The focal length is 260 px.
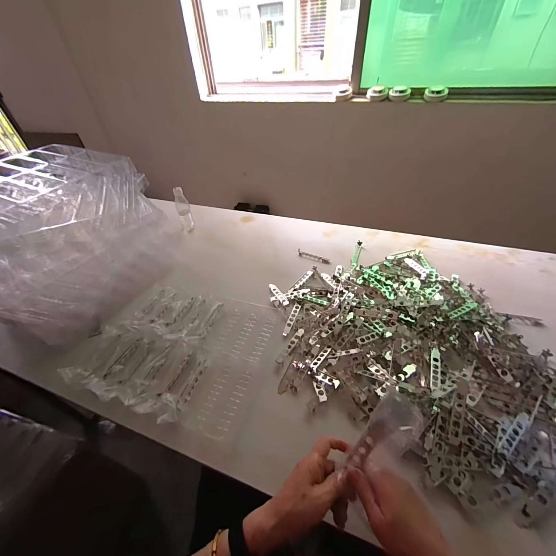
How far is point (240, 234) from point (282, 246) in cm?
20.1

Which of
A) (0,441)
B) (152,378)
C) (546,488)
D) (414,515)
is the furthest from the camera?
(0,441)

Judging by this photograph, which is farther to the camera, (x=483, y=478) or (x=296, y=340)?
(x=296, y=340)

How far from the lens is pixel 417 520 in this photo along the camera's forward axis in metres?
0.312

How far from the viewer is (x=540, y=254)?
0.853 meters

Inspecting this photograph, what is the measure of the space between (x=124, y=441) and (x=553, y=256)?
1.780 meters

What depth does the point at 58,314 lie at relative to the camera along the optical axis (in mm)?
631

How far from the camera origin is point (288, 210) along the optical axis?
1929 mm

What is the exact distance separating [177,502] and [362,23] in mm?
2309

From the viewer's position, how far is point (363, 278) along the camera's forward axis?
2.537 ft

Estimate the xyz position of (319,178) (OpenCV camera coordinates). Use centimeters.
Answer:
(27.8, -66.3, 171.5)

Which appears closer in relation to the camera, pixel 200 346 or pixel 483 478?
pixel 483 478

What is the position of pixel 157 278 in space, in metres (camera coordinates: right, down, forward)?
(-0.430, 0.003, 0.915)

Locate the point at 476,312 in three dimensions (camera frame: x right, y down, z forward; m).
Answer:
(0.509, 0.089, 0.661)

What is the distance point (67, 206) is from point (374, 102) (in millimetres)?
1445

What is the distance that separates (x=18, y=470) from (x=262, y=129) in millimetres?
1830

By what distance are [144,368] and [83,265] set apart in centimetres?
30.2

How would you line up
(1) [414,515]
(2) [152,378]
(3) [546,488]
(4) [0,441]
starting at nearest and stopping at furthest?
(1) [414,515], (3) [546,488], (2) [152,378], (4) [0,441]

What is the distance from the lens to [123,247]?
738 millimetres

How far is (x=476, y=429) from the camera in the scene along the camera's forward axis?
0.466 metres

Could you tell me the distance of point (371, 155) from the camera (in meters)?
1.570

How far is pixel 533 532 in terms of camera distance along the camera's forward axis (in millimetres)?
382
